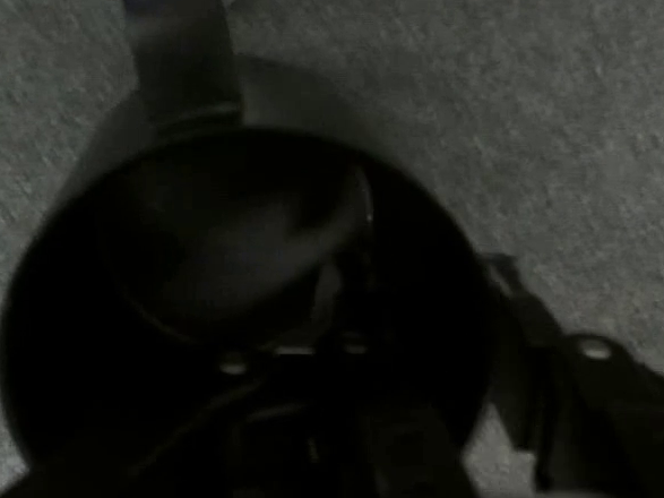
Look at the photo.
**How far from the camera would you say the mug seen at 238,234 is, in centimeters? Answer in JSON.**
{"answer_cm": 22.6}

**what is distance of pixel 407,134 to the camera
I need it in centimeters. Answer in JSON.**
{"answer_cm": 24.2}

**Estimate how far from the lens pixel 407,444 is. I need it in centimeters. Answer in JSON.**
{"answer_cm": 9.7}

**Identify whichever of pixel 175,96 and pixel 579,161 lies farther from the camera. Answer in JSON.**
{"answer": "pixel 579,161"}

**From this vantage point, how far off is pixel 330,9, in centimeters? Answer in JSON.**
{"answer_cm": 22.5}

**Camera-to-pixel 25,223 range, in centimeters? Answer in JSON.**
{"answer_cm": 23.6}

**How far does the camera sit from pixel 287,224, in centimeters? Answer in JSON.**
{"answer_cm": 22.6}

